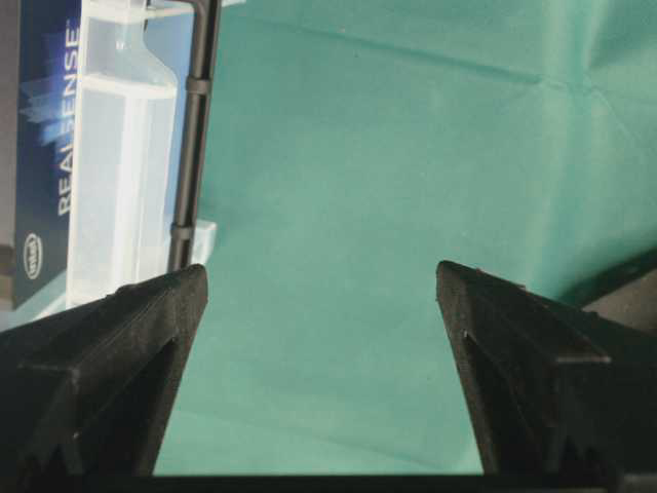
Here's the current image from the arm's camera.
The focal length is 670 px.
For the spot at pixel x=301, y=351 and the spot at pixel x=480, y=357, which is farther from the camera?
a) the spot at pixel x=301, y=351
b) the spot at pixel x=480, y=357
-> a
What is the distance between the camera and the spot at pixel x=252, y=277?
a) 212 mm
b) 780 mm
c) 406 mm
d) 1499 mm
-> c
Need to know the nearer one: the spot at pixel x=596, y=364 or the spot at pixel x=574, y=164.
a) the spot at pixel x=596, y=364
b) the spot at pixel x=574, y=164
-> a
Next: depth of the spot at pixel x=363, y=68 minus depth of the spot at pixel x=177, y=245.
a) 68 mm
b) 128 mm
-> a
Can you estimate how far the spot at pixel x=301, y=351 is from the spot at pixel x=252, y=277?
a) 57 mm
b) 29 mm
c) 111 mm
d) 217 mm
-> a
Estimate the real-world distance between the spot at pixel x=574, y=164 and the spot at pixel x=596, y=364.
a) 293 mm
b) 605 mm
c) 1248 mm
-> a
